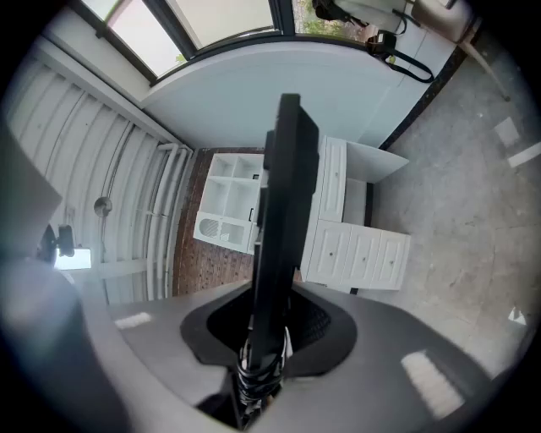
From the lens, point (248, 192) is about 146cm away.
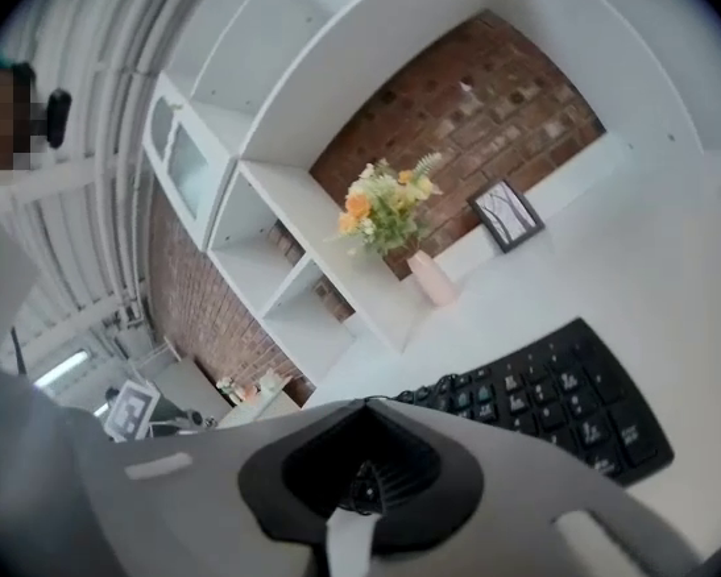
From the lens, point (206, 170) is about 36cm away.
